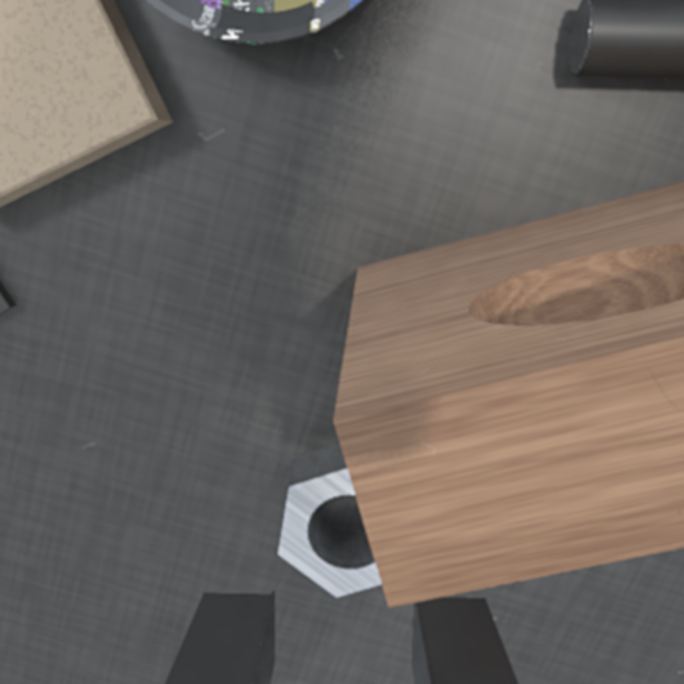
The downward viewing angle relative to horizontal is 75 deg.
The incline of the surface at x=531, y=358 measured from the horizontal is 90 deg.
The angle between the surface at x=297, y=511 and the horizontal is 0 deg.
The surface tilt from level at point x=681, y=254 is 57 deg.
